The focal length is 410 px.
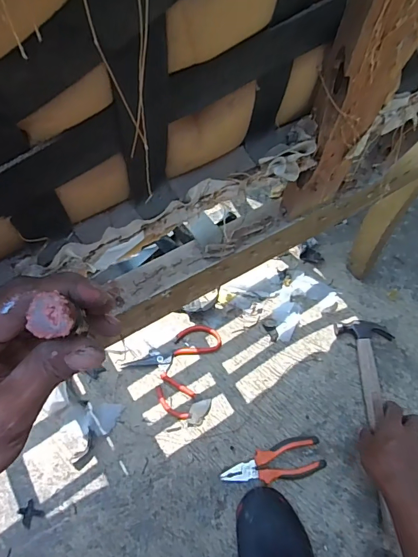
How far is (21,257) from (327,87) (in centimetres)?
23.3

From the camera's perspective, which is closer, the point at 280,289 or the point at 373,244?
the point at 373,244

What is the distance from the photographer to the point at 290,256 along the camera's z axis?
78.9cm

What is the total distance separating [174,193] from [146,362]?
0.46 meters

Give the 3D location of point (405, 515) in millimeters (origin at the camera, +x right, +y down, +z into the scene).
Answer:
(231, 278, 481)

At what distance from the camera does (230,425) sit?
656mm

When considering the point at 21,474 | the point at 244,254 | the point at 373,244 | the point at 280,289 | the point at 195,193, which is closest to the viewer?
the point at 195,193

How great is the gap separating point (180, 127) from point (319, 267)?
0.58 meters

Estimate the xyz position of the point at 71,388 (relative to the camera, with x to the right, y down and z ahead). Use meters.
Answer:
(-0.221, 0.177, 0.662)

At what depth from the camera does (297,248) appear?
2.595ft

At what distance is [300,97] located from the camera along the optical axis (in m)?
0.29

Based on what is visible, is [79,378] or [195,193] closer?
[195,193]

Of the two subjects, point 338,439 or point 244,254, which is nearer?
point 244,254

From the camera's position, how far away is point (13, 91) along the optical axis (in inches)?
6.55

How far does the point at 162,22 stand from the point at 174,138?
0.08 m

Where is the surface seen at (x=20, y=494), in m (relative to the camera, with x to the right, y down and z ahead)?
(-0.275, 0.316, 0.599)

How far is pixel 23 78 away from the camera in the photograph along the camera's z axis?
6.45 inches

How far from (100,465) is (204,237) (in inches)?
16.80

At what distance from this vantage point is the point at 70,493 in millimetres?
607

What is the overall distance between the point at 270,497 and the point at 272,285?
34.8cm

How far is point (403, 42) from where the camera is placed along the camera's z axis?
26.1 centimetres

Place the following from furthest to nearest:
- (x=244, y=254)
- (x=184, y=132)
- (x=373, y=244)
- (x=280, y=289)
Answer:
(x=280, y=289) > (x=373, y=244) > (x=244, y=254) > (x=184, y=132)

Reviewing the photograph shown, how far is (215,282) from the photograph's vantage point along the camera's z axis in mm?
426
